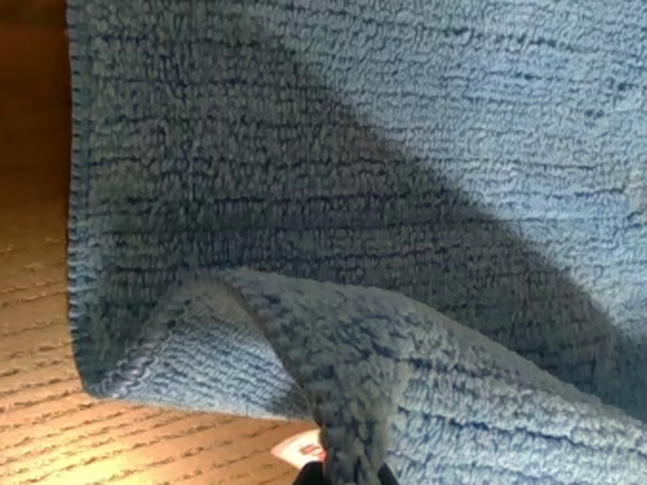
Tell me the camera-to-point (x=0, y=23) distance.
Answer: 10.7 centimetres
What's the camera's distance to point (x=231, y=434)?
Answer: 14.2 centimetres
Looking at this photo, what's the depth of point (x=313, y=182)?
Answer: 13.3 centimetres
